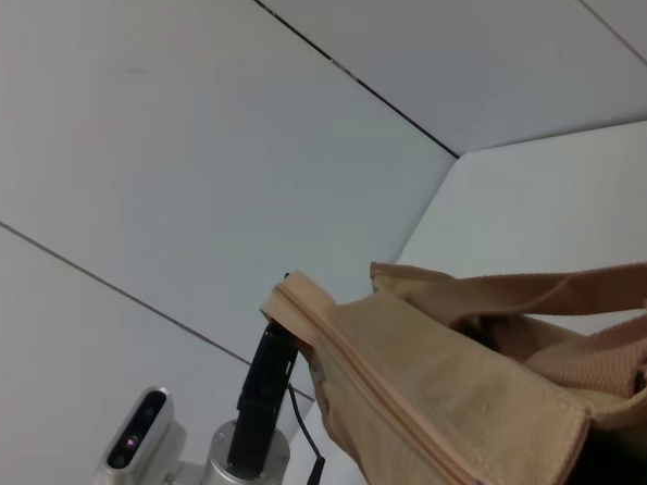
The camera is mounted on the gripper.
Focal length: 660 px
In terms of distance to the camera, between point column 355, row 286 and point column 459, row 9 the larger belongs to point column 355, row 286.
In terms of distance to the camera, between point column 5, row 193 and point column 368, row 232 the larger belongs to point column 368, row 232.
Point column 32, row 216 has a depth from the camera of 78.0 centimetres.
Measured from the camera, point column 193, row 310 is 84.5 centimetres away.
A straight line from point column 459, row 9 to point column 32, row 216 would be 53.0 centimetres long.
